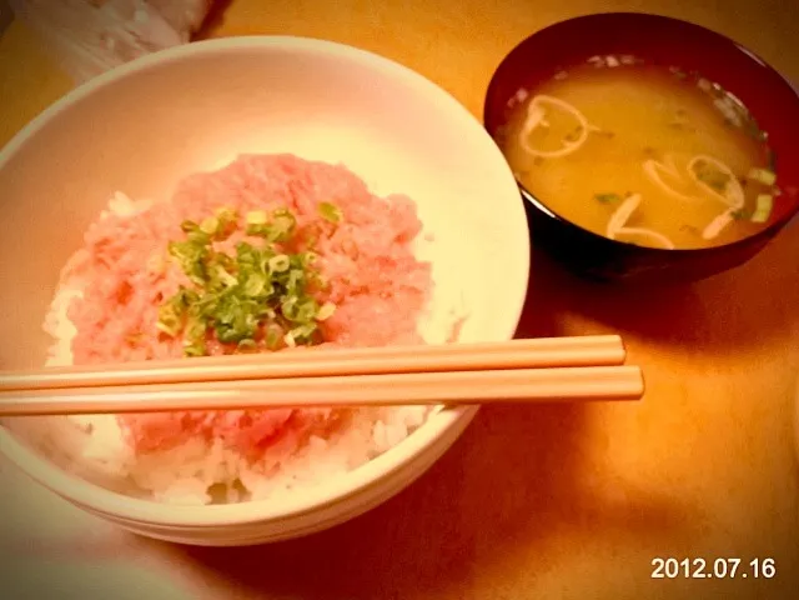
depth from camera for the green onion garnish at (242, 286)
Answer in a sentence.
That's 33.3 cm.
What's the minimum gripper opening that fits around the green onion garnish at (242, 286)? Tell me briefly.
Best guess: 4.6 cm.
From this photo, how wide is the pink tuna topping? Tell me briefly.
11.5 cm, roughly.
Looking at this picture, how long is the soup broth? Tell me briefly.
Approximately 10.0 cm.
How far is the steamed rice from me, looking through this camera? Answer in a sentence.
It's 31.5 cm away.
Find which of the pink tuna topping and the soup broth lies farther from the camera. Answer in a sentence.
The soup broth lies farther out.
Width across the steamed rice, please. Answer in a sentence.
It's about 13.5 cm across.
